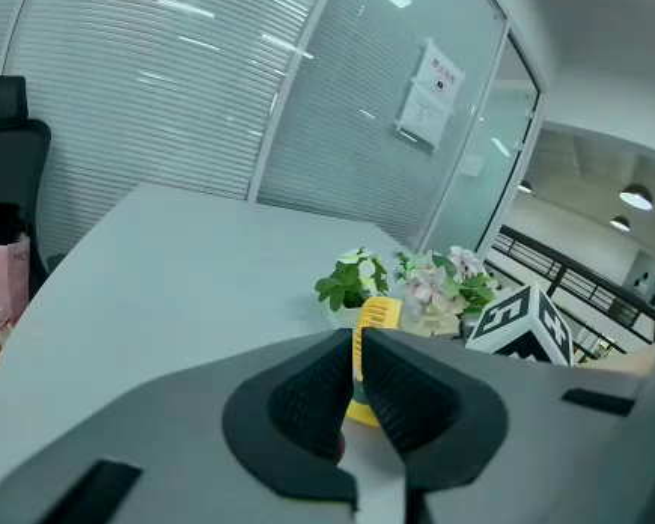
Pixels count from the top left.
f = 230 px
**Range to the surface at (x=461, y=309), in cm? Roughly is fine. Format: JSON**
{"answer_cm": 36}

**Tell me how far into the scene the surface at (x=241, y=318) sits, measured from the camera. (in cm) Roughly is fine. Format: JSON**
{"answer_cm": 36}

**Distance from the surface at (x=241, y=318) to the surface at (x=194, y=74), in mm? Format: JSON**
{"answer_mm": 749}

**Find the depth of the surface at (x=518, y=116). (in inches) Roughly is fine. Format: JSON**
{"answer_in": 51}

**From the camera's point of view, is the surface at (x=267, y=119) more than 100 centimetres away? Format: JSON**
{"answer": false}

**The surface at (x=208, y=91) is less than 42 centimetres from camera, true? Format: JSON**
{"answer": false}

